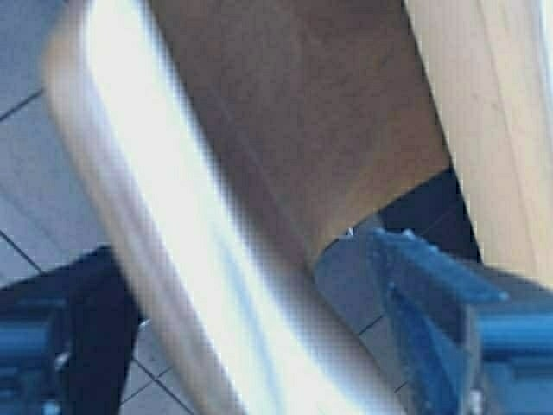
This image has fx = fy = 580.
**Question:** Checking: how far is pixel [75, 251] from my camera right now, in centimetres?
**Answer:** about 88.0 cm

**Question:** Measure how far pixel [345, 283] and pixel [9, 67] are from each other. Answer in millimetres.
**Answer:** about 685 mm

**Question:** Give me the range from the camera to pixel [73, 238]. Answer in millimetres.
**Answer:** about 870 mm

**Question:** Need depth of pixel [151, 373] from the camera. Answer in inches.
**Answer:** about 41.4 in

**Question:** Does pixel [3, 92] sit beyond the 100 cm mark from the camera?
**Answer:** no

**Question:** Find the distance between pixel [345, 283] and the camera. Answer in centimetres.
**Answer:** about 111.4 cm

